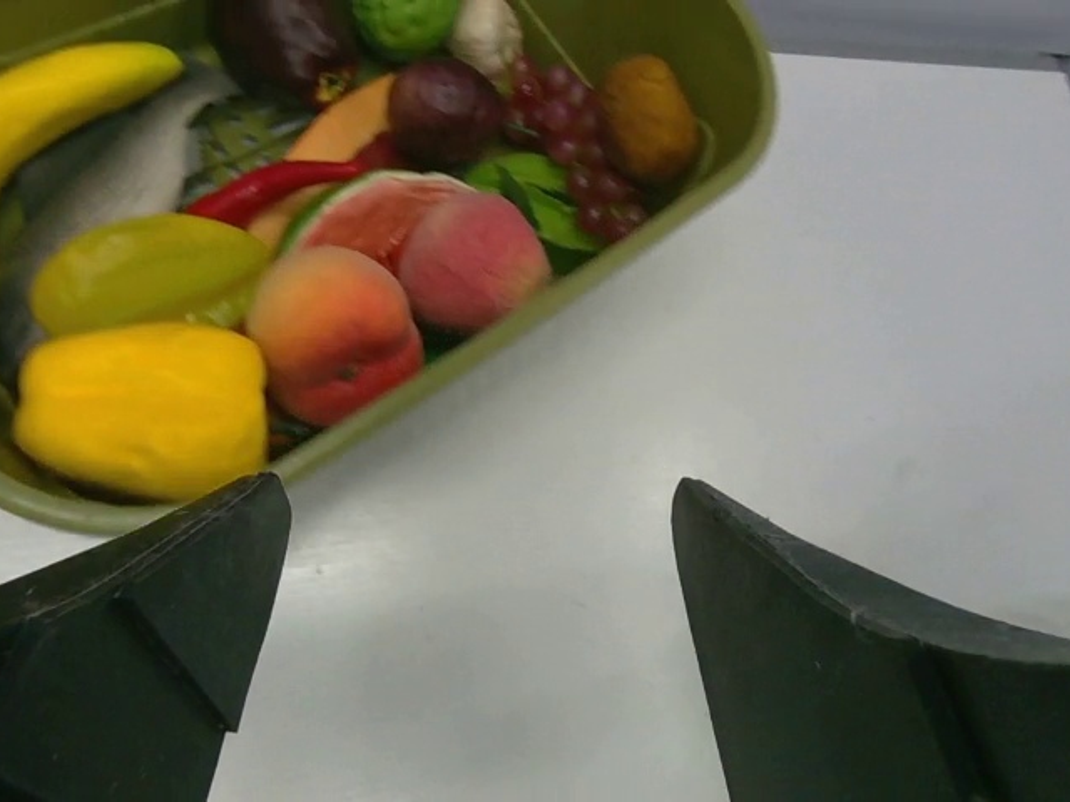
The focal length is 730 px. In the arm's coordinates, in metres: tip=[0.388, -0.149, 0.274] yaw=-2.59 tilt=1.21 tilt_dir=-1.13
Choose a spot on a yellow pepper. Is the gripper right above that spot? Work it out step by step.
Yellow pepper: at (141, 410)
Spot straight below the gripper: (356, 578)
Error right in the image ~ -0.093 m
Error up in the image ~ 0.047 m
Image right, in the arm's axes = (cos(yaw), sin(yaw)) = (cos(-2.59), sin(-2.59)) = (-0.852, -0.524)
Image up, in the arm's axes = (-sin(yaw), cos(yaw)) = (0.524, -0.852)
Move = error right * image right + error up * image up = -0.093 * (-0.852, -0.524) + 0.047 * (0.524, -0.852) = (0.104, 0.009) m
Target = tip + move = (0.388, -0.149) + (0.104, 0.009) = (0.492, -0.140) m
Distance to move = sqrt(0.104**2 + 0.009**2) = 0.104 m
Lined up (within 0.02 m)? 0.104 >= 0.02, so no
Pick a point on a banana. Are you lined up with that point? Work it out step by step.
Banana: at (15, 117)
Spot straight below the gripper: (356, 578)
Error right in the image ~ -0.183 m
Error up in the image ~ 0.206 m
Image right, in the arm's axes = (cos(yaw), sin(yaw)) = (cos(-2.59), sin(-2.59)) = (-0.852, -0.524)
Image up, in the arm's axes = (-sin(yaw), cos(yaw)) = (0.524, -0.852)
Move = error right * image right + error up * image up = -0.183 * (-0.852, -0.524) + 0.206 * (0.524, -0.852) = (0.264, -0.080) m
Target = tip + move = (0.388, -0.149) + (0.264, -0.080) = (0.652, -0.229) m
Distance to move = sqrt(0.264**2 + (-0.080)**2) = 0.276 m
Lined up (within 0.02 m)? 0.276 >= 0.02, so no
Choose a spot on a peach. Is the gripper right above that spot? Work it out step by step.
Peach: at (333, 326)
Spot straight below the gripper: (356, 578)
Error right in the image ~ -0.028 m
Error up in the image ~ 0.089 m
Image right, in the arm's axes = (cos(yaw), sin(yaw)) = (cos(-2.59), sin(-2.59)) = (-0.852, -0.524)
Image up, in the arm's axes = (-sin(yaw), cos(yaw)) = (0.524, -0.852)
Move = error right * image right + error up * image up = -0.028 * (-0.852, -0.524) + 0.089 * (0.524, -0.852) = (0.070, -0.061) m
Target = tip + move = (0.388, -0.149) + (0.070, -0.061) = (0.458, -0.210) m
Distance to move = sqrt(0.070**2 + (-0.061)**2) = 0.093 m
Lined up (within 0.02 m)? 0.093 >= 0.02, so no
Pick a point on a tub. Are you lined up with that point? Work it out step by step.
Tub: at (534, 318)
Spot straight below the gripper: (356, 578)
Error right in the image ~ 0.045 m
Error up in the image ~ 0.086 m
Image right, in the arm's axes = (cos(yaw), sin(yaw)) = (cos(-2.59), sin(-2.59)) = (-0.852, -0.524)
Image up, in the arm's axes = (-sin(yaw), cos(yaw)) = (0.524, -0.852)
Move = error right * image right + error up * image up = 0.045 * (-0.852, -0.524) + 0.086 * (0.524, -0.852) = (0.007, -0.097) m
Target = tip + move = (0.388, -0.149) + (0.007, -0.097) = (0.395, -0.246) m
Distance to move = sqrt(0.007**2 + (-0.097)**2) = 0.097 m
Lined up (within 0.02 m)? 0.097 >= 0.02, so no
